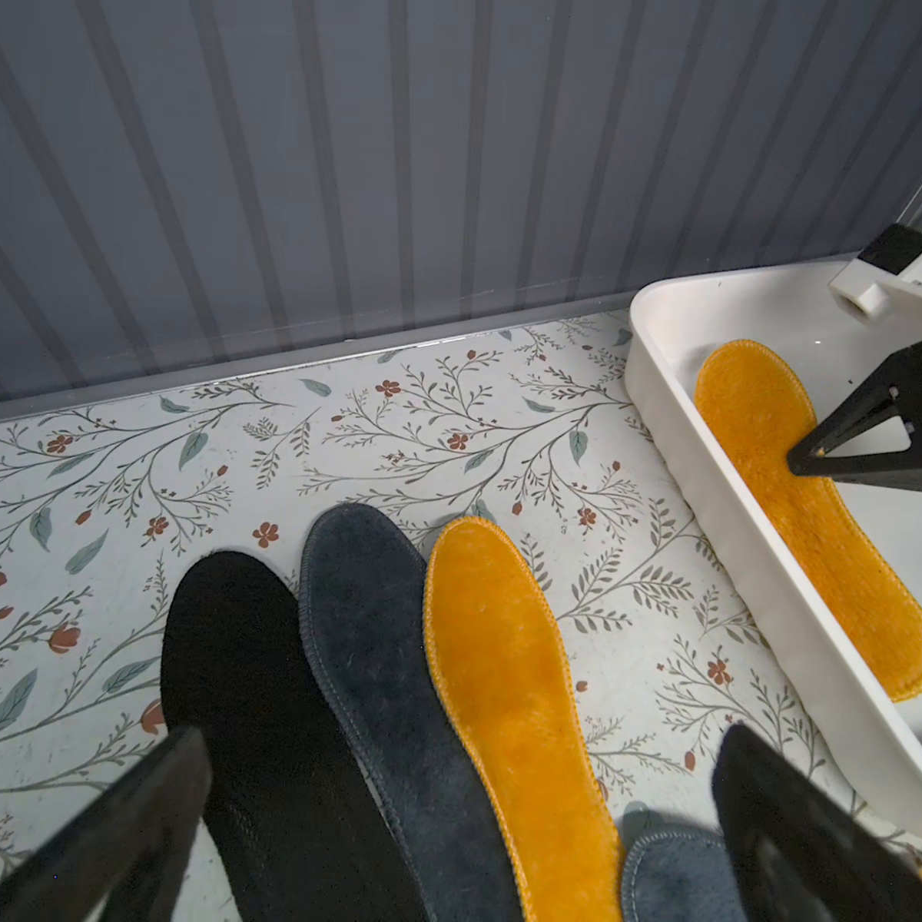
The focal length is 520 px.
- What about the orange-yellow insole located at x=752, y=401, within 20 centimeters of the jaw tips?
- no
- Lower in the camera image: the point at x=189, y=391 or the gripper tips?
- the gripper tips
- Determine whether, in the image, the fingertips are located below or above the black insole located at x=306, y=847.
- above
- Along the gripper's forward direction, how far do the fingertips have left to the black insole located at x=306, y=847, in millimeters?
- approx. 73 millimeters
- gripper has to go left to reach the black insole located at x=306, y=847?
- yes
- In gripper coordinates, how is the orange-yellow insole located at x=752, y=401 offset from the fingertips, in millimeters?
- 208 millimeters to the right, 42 millimeters down and 281 millimeters forward
